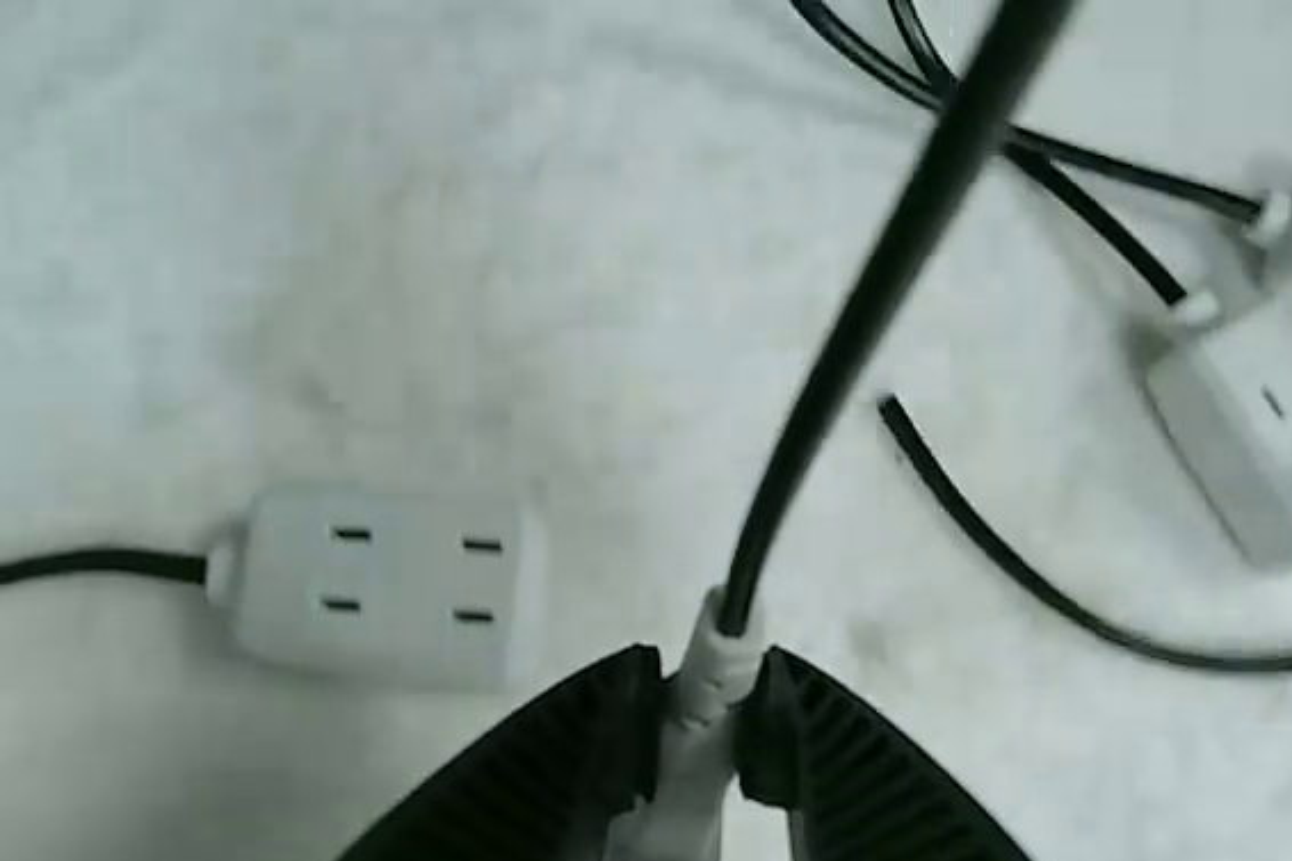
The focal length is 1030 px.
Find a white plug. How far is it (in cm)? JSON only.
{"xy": [389, 588], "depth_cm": 17.1}
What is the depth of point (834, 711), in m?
0.121
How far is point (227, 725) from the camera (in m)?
0.182
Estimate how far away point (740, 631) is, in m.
0.120
